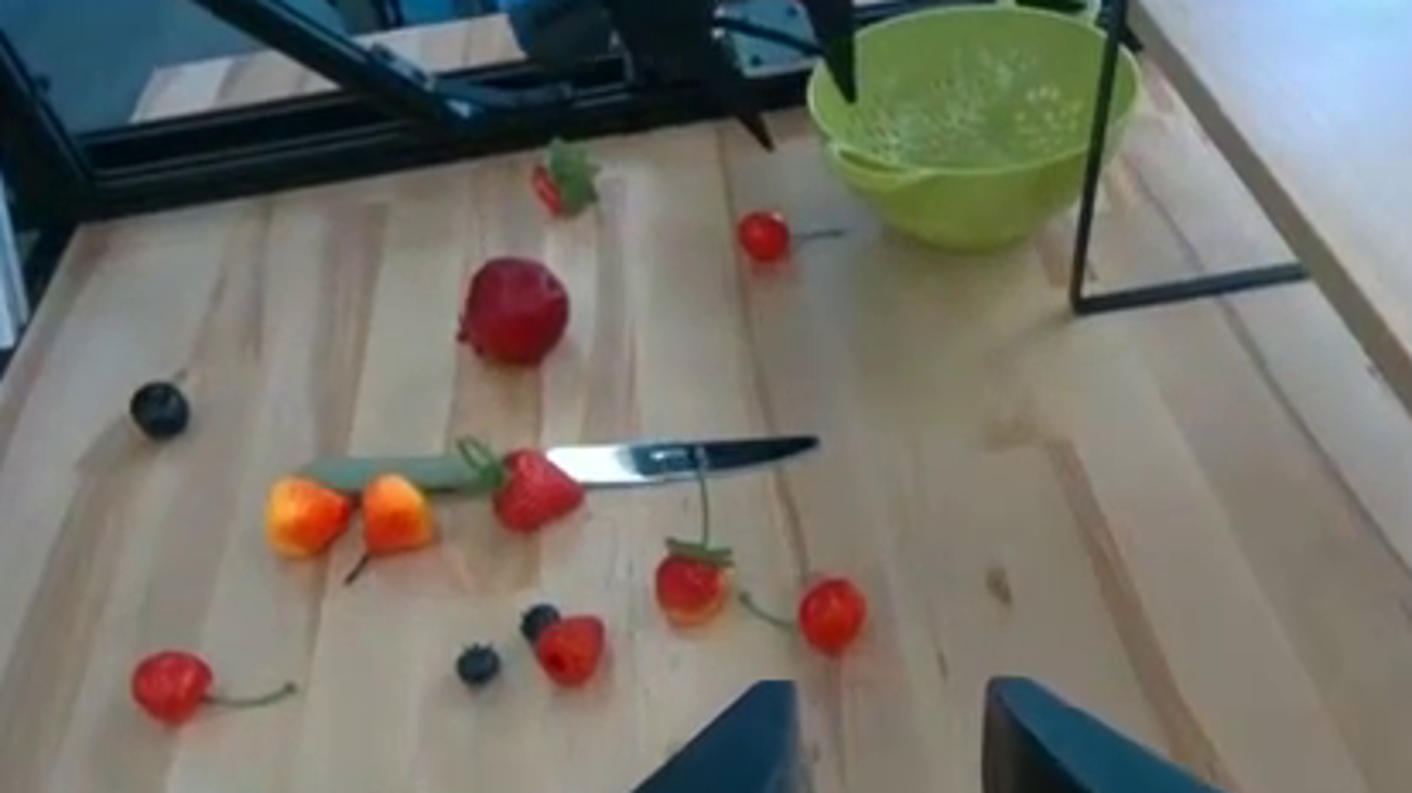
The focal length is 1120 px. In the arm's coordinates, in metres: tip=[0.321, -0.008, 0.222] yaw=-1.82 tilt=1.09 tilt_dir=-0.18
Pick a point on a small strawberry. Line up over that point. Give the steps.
Small strawberry: at (576, 640)
Where the gripper would land: below the picture
Gap right in the picture ≈ -0.121 m
Gap up in the picture ≈ 0.178 m
Picture right, in the arm's axes = (cos(yaw), sin(yaw)) = (cos(-1.82), sin(-1.82)) = (-0.247, -0.969)
Picture up, in the arm's axes = (-sin(yaw), cos(yaw)) = (0.969, -0.247)
Move = gap right · picture right + gap up · picture up = -0.121 · (-0.247, -0.969) + 0.178 · (0.969, -0.247) = (0.202, 0.073) m
Goal = tip + move = (0.321, -0.008) + (0.202, 0.073) = (0.523, 0.065) m
Length of the move = √(0.202² + 0.073²) = 0.215 m
Already lined up (within 0.02 m)? 0.215 ≥ 0.02, so no
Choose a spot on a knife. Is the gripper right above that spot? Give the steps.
Knife: at (627, 466)
Where the gripper would land: below the picture
Gap right in the picture ≈ -0.116 m
Gap up in the picture ≈ 0.277 m
Picture right, in the arm's axes = (cos(yaw), sin(yaw)) = (cos(-1.82), sin(-1.82)) = (-0.247, -0.969)
Picture up, in the arm's axes = (-sin(yaw), cos(yaw)) = (0.969, -0.247)
Move = gap right · picture right + gap up · picture up = -0.116 · (-0.247, -0.969) + 0.277 · (0.969, -0.247) = (0.297, 0.044) m
Goal = tip + move = (0.321, -0.008) + (0.297, 0.044) = (0.618, 0.036) m
Length of the move = √(0.297² + 0.044²) = 0.300 m
Lined up (within 0.02 m)? 0.300 ≥ 0.02, so no
